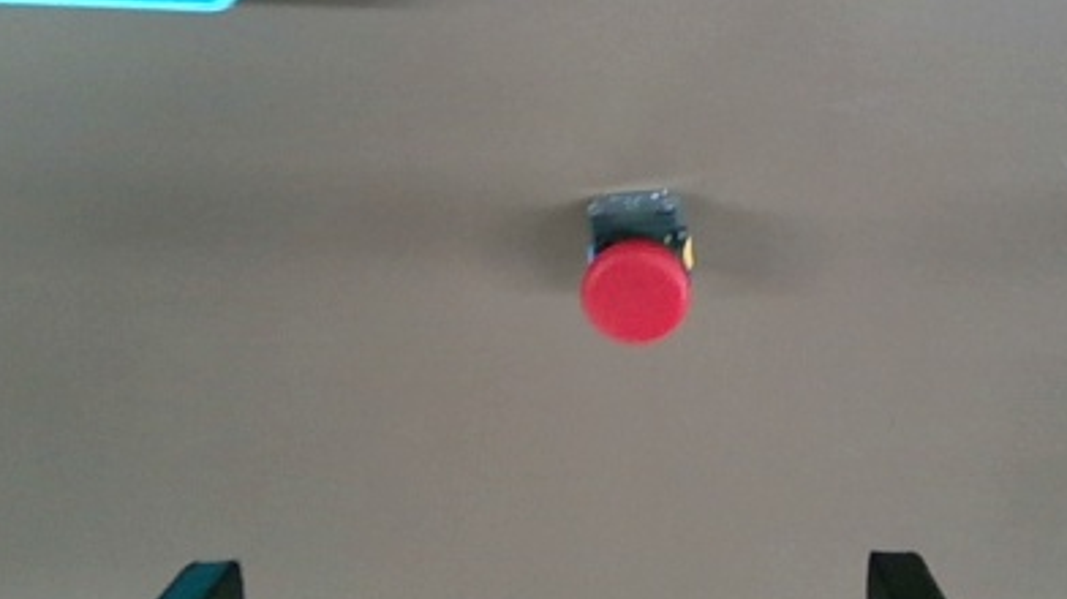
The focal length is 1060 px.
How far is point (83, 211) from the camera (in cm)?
44.6
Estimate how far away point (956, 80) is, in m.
0.425
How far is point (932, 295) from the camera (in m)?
0.457
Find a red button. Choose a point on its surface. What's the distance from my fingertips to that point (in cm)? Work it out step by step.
Where the fingertips would meet: pixel (562, 582), depth ~ 16.4 cm
Red button: pixel (635, 281), depth ~ 37.8 cm
Forward = object depth - fingertip depth = 37.8 - 16.4 = 21.4 cm
Right of the fingertips ~ 1.3 cm
Down from the fingertips ~ -2.7 cm
Straight-line distance = sqrt(forward**2 + right**2 + down**2) = sqrt(21.4**2 + 1.3**2 + (-2.7)**2) = 21.6 cm
